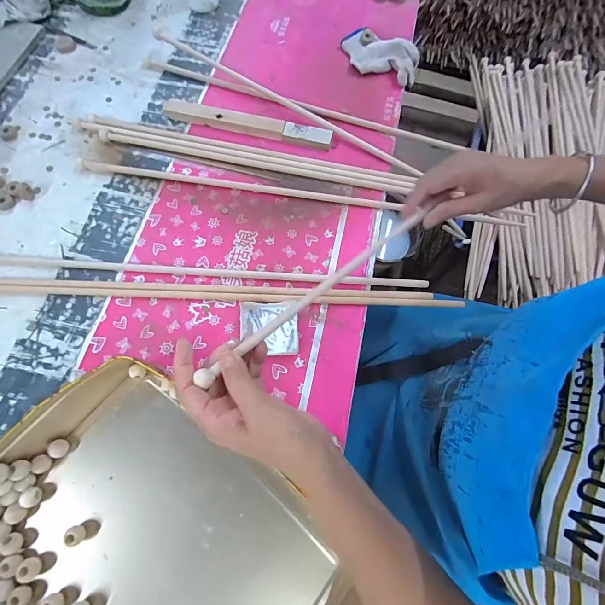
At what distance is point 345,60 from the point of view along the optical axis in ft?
2.034

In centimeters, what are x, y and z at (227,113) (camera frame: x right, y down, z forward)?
(-12.7, -32.1, 55.7)

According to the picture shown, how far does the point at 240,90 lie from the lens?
1.942 feet

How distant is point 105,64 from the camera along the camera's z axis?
61.6 cm

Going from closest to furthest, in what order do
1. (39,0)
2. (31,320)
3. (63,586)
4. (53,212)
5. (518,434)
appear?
(518,434), (63,586), (31,320), (53,212), (39,0)

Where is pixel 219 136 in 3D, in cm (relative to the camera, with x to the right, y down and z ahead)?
(-14.0, -28.0, 55.5)

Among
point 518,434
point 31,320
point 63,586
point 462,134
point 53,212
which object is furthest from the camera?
point 462,134

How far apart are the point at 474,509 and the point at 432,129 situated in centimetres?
146.7

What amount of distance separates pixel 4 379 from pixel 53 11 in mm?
734

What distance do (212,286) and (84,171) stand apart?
0.300m

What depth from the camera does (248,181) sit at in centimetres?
52.4

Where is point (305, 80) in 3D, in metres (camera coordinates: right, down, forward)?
(0.006, -0.407, 0.604)

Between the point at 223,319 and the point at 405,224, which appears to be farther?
the point at 223,319

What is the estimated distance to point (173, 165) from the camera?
1.772 ft

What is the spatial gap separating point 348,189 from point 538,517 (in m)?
0.458

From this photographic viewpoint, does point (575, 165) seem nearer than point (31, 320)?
Yes

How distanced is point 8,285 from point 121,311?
0.165 metres

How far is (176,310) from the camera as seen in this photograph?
45.5cm

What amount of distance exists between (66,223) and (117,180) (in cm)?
10.1

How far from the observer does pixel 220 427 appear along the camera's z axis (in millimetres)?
267

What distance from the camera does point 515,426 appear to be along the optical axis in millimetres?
225

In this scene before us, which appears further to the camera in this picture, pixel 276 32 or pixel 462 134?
pixel 462 134

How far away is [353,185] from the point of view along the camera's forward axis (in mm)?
528
